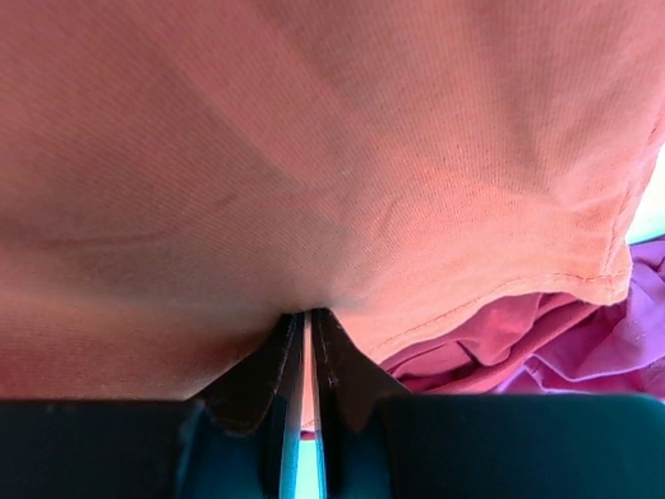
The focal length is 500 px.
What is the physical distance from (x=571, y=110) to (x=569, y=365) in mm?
200

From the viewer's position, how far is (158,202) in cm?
9.0

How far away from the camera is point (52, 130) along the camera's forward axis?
73mm

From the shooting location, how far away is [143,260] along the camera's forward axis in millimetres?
100

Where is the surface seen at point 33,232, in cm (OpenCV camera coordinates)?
(-5.3, -0.3, 8.5)

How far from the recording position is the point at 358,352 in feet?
0.331

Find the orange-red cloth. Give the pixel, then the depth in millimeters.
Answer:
[258, 132], 89 millimeters

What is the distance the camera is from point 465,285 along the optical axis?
0.541 ft

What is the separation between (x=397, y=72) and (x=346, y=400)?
2.27 inches

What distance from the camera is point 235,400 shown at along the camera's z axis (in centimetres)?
7.7

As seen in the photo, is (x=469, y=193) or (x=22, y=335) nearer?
(x=22, y=335)

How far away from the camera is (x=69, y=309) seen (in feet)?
0.337

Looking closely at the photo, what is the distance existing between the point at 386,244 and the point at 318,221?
0.023 meters

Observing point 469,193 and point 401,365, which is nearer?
point 469,193

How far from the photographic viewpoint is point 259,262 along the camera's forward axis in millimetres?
114

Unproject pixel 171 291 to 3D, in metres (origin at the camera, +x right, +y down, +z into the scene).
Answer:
(-0.036, 0.009, 0.111)

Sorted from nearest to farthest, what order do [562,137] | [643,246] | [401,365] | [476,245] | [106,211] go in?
[106,211], [562,137], [476,245], [401,365], [643,246]

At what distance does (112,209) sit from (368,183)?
52mm
